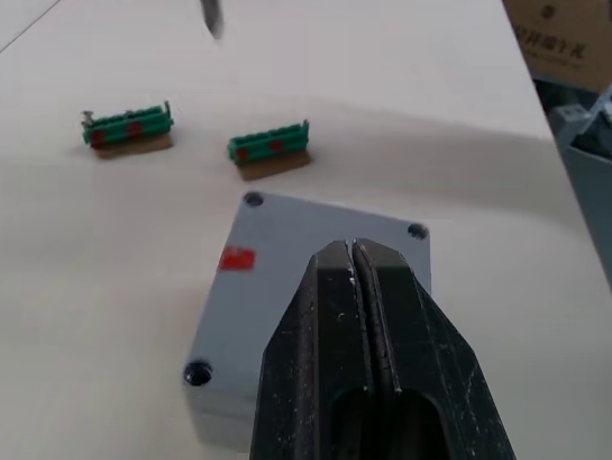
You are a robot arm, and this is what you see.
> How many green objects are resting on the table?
There are two green objects on the table.
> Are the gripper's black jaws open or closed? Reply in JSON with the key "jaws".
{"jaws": "closed"}
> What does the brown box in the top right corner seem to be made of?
It seems to be made of cardboard.
> Is the spot seen at (275, 276) set back farther from the camera than pixel (373, 317)?
yes
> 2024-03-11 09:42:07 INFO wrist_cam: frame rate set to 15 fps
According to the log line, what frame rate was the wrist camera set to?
The wrist camera was set to 15 fps.
> please estimate depth for pixel (94, 111)
Report lengths in mm. Number only.
272
